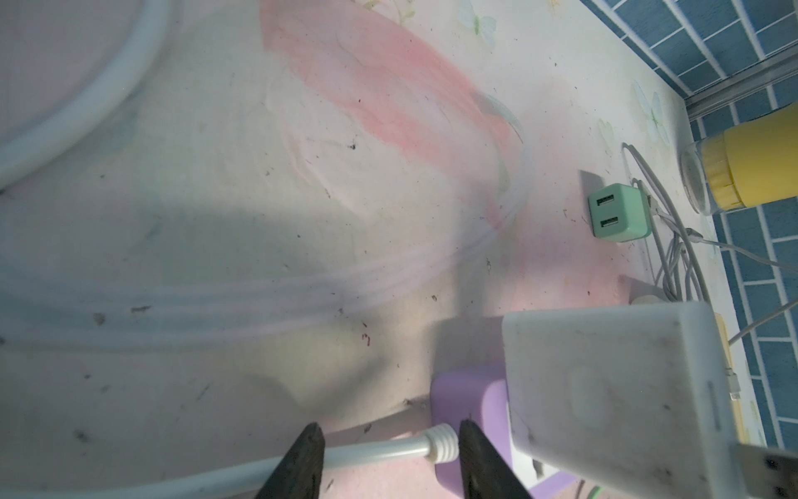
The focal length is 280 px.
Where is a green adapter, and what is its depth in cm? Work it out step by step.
Location: (619, 203)
Edge pixels: (591, 217), (648, 207)
Apparent size = √((648 − 591)² + (217 − 207)²) = 58 px
Real size ≈ 4.9 cm
Distance from the camera = focal length × real size / apparent size = 280 × 4.9 / 58 = 23.7 cm
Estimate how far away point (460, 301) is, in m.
0.149
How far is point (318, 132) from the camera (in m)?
0.122
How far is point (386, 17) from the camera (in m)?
0.154
